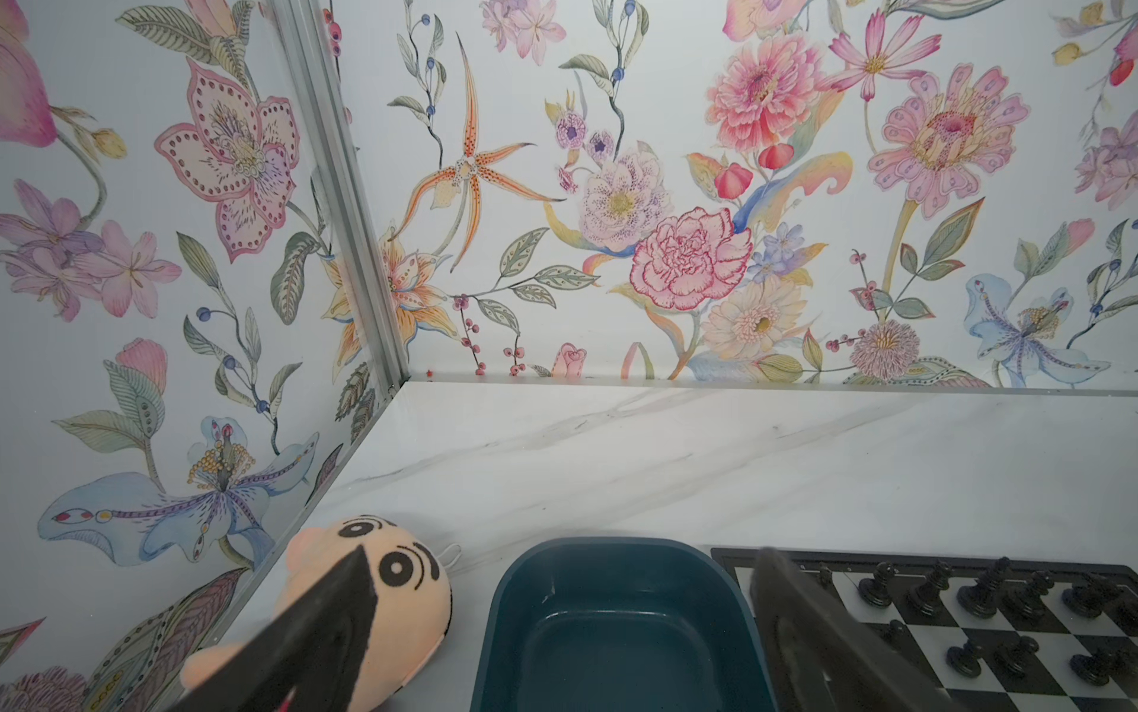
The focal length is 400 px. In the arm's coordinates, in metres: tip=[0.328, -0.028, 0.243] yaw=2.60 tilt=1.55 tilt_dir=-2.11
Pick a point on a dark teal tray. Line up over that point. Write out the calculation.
Dark teal tray: at (615, 616)
Spot straight below the gripper: below the picture
Gap right in the picture ≈ 0.036 m
Gap up in the picture ≈ 0.121 m
Picture right, in the arm's axes = (cos(yaw), sin(yaw)) = (cos(2.60), sin(2.60)) = (-0.857, 0.516)
Picture up, in the arm's axes = (-sin(yaw), cos(yaw)) = (-0.516, -0.857)
Move = gap right * picture right + gap up * picture up = 0.036 * (-0.857, 0.516) + 0.121 * (-0.516, -0.857) = (-0.093, -0.085) m
New position = tip + move = (0.328, -0.028) + (-0.093, -0.085) = (0.235, -0.113) m
Length of the move = sqrt((-0.093)^2 + (-0.085)^2) = 0.126 m
Lined up before the move (within 0.02 m)? 0.126 >= 0.02, so no
